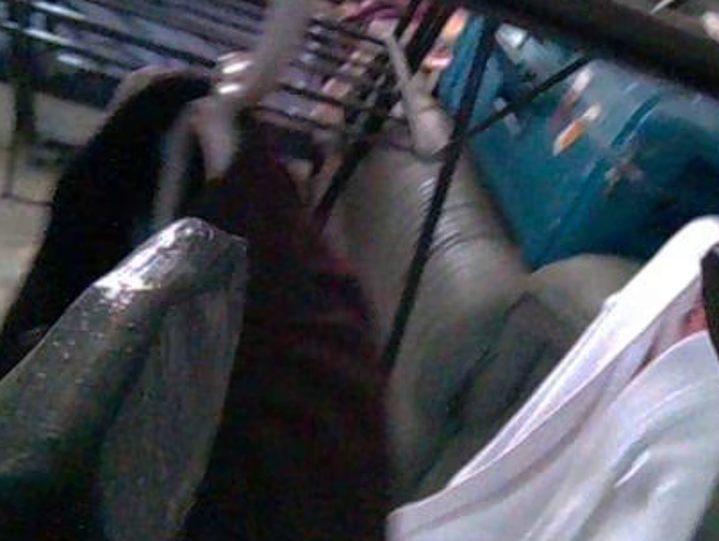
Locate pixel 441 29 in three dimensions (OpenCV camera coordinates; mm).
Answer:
(128, -378, 1109)

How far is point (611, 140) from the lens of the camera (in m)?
0.749

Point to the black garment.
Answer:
[275,379]

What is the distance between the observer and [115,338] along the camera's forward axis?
7.0 cm

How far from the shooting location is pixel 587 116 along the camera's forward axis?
0.792 m

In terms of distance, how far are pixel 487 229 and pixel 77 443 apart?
86.5cm

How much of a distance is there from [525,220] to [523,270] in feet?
0.228

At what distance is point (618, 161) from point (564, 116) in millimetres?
119

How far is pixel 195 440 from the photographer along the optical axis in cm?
8.7

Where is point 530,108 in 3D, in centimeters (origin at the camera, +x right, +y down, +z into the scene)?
(21.9, -20.8, 90.6)

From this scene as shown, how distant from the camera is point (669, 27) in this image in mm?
204

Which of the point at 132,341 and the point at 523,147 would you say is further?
the point at 523,147

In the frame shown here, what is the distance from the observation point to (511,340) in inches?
30.44

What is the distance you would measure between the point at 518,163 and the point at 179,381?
2.862 ft

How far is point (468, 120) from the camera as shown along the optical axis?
0.815 meters

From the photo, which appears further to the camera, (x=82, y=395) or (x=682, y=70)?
(x=682, y=70)

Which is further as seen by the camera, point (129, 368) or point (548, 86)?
point (548, 86)

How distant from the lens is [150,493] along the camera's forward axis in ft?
0.241
